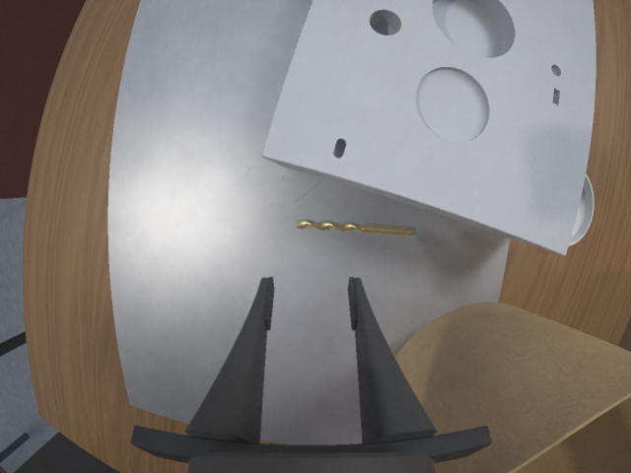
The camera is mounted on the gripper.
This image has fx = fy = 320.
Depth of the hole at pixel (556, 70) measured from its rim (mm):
4
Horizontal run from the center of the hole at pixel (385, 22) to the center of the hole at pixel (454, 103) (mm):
57
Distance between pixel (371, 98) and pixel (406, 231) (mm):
106
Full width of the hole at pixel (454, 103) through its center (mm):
42
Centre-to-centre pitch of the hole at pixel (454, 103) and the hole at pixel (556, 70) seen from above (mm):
80
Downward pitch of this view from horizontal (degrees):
81
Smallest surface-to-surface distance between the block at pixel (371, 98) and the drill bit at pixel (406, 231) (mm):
16
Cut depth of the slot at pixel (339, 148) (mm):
9
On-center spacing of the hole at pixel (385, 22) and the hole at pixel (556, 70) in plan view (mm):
108
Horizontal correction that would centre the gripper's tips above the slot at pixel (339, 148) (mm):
56
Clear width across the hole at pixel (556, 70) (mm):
8
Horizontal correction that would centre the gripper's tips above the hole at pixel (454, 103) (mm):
107
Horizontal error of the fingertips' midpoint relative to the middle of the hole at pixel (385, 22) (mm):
132
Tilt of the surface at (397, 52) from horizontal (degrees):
0
